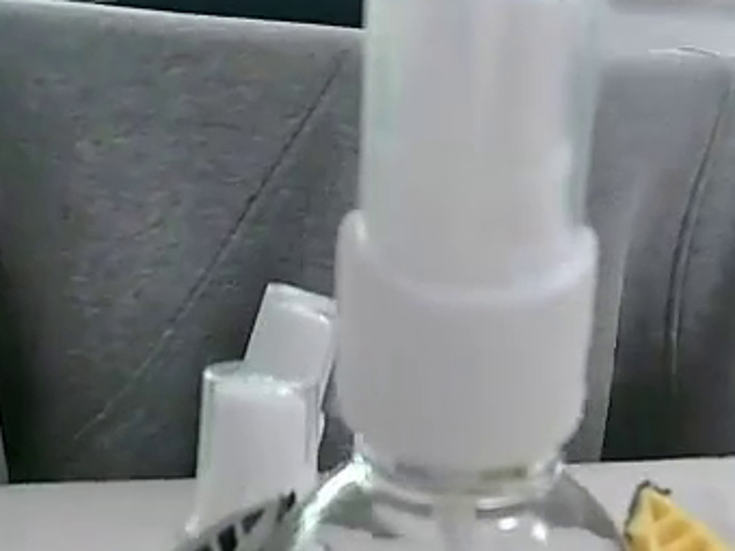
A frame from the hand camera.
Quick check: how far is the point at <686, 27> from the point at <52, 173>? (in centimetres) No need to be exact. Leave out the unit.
218

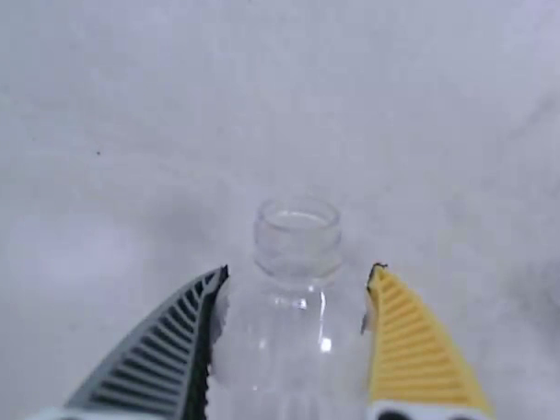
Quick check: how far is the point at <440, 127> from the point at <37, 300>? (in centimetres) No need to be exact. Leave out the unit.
15

